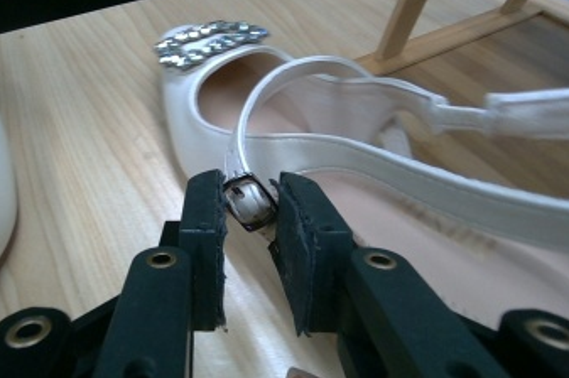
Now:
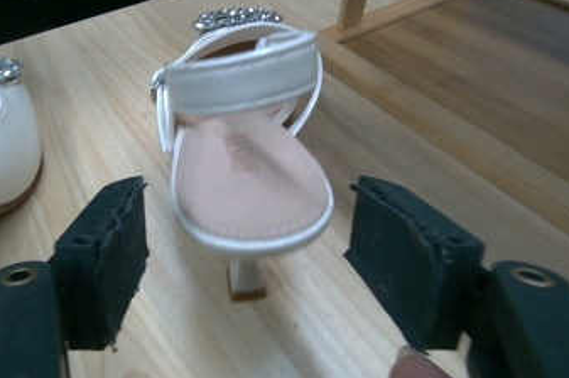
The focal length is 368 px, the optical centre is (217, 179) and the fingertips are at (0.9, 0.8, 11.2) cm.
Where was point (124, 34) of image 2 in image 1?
[121, 39]
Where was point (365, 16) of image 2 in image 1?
[407, 44]
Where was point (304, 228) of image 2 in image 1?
out of view
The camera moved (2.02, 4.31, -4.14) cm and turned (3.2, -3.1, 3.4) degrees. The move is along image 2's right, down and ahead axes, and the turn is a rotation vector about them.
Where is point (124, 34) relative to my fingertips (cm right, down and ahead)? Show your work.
Same point in image 1: (121, 39)
Lens distortion: small
Without the rotation = (121, 39) rotated by (-3.2, 3.1, -3.4) degrees = (136, 69)
Parallax in y = 69 - 34 = 35 px
Pixels from centre = 69 - 179 = -110 px
Depth = (focal length · move down - pixels from centre · move ahead) / parallax = (368 · 4.31 - (-110) · (-4.14)) / 35 = (1586.08 - 455.4) / 35 = 1130.68 / 35 = 32.3 cm
Right of the camera ≈ -8.3 cm
Down from the camera ≈ -12.9 cm
Offset = (right, down, depth) - fingertips = (-8.3, -12.9, 32.3) - (0.9, 0.8, 11.2) = (-9.2, -13.7, 21.1) cm
Is that point where the fingertips would close? no
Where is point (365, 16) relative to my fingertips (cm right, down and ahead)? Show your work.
Same point in image 1: (407, 44)
Lens distortion: small
Without the rotation = (407, 44) rotated by (-3.2, 3.1, -3.4) degrees = (421, 52)
Parallax in x = 421 - 365 = 56 px
Pixels from centre = 421 - 217 = 204 px
Depth = (focal length · move right - pixels from centre · move ahead) / parallax = (368 · 2.02 - 204 · (-4.14)) / 56 = (743.36 - (-844.56)) / 56 = 1587.92 / 56 = 28.4 cm
Right of the camera ≈ 11.5 cm
Down from the camera ≈ -12.8 cm
Offset = (right, down, depth) - fingertips = (11.5, -12.8, 28.4) - (0.9, 0.8, 11.2) = (10.6, -13.6, 17.2) cm
Is that point where the fingertips would close? no
